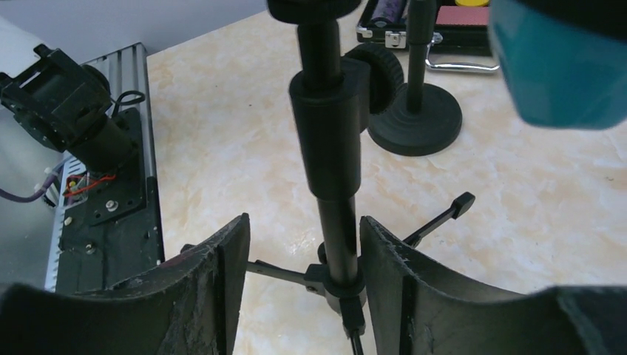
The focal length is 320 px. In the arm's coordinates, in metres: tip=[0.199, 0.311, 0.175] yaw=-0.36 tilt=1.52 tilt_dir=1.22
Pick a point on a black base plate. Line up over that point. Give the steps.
Black base plate: pixel (412, 134)
Going straight down, the gripper lands at: (337, 316)
Error right in the image ≈ 0.093 m
Error up in the image ≈ 0.181 m
Image right, in the arm's axes = (cos(yaw), sin(yaw)) = (cos(-0.36), sin(-0.36)) = (0.936, -0.352)
Image up, in the arm's axes = (-sin(yaw), cos(yaw)) = (0.352, 0.936)
Move = error right × image right + error up × image up = 0.093 × (0.936, -0.352) + 0.181 × (0.352, 0.936) = (0.151, 0.137) m
Target = tip + move = (0.199, 0.311) + (0.151, 0.137) = (0.350, 0.448) m
Length of the move = √(0.151² + 0.137²) = 0.204 m
Already lined up (within 0.02 m)? 0.204 ≥ 0.02, so no
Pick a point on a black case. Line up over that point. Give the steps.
Black case: pixel (464, 38)
Going straight down, the gripper lands at: (337, 316)
Error right in the image ≈ 0.185 m
Error up in the image ≈ 0.322 m
Image right, in the arm's axes = (cos(yaw), sin(yaw)) = (cos(-0.36), sin(-0.36)) = (0.936, -0.352)
Image up, in the arm's axes = (-sin(yaw), cos(yaw)) = (0.352, 0.936)
Move = error right × image right + error up × image up = 0.185 × (0.936, -0.352) + 0.322 × (0.352, 0.936) = (0.287, 0.236) m
Target = tip + move = (0.199, 0.311) + (0.287, 0.236) = (0.486, 0.547) m
Length of the move = √(0.287² + 0.236²) = 0.372 m
Already lined up (within 0.02 m)? 0.372 ≥ 0.02, so no
